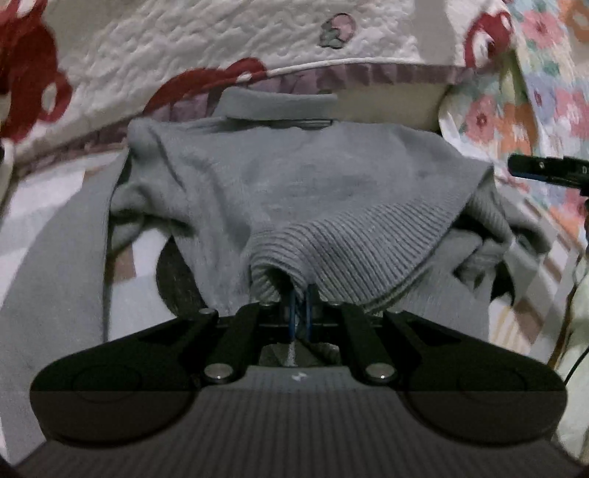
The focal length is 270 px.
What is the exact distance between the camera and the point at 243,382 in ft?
0.198

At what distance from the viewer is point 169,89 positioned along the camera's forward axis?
32.3cm

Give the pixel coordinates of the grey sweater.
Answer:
(295, 184)

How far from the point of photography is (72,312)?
0.147 metres

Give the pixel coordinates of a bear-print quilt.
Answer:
(221, 48)

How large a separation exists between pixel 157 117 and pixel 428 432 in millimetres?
444

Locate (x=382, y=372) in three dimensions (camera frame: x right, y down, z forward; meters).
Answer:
(0.021, 0.032, 0.061)

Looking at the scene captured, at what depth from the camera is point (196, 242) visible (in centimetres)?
20.6

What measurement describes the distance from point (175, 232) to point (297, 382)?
191 millimetres

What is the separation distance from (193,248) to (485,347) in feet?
0.654

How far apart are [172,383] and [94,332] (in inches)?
5.75

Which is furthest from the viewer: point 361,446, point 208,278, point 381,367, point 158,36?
point 158,36

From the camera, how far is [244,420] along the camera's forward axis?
48mm

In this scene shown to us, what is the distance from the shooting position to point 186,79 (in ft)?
1.081

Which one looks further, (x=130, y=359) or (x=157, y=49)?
(x=157, y=49)

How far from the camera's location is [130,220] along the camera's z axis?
8.53 inches

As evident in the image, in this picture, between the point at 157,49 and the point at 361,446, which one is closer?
the point at 361,446

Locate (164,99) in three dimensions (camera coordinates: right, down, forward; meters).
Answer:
(-0.200, -0.214, 0.329)

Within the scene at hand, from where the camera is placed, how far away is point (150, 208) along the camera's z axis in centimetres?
21.7
